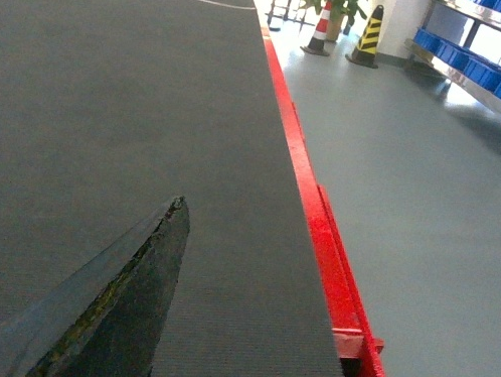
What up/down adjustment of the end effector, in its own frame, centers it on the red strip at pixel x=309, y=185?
down 25.3 centimetres
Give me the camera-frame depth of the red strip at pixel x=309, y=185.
54.3 centimetres
